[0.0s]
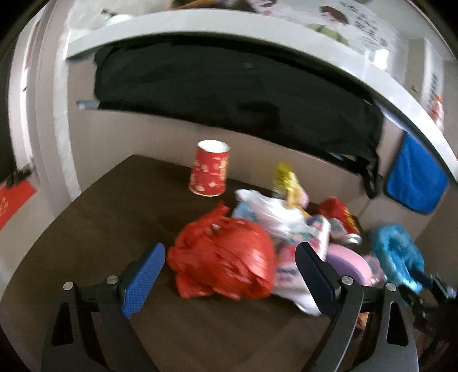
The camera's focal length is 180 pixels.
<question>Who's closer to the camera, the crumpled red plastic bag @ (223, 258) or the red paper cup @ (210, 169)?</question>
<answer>crumpled red plastic bag</answer>
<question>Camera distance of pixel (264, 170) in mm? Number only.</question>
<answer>360</answer>
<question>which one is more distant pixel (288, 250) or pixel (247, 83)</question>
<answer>pixel (247, 83)</answer>
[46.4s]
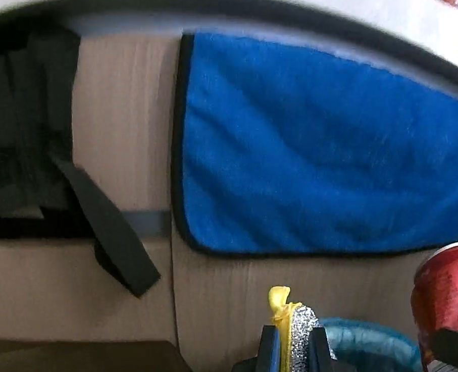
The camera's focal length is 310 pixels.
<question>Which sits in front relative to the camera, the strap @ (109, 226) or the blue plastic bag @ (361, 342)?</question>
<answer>strap</answer>
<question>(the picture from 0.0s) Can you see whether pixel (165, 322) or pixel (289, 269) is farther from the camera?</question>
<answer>pixel (289, 269)</answer>
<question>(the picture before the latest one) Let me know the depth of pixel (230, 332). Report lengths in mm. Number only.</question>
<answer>136</answer>
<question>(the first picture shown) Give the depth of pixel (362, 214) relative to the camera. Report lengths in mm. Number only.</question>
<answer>365</answer>
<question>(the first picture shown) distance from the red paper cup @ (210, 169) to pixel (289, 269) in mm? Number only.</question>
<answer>191</answer>
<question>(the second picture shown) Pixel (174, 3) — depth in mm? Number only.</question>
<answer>190</answer>
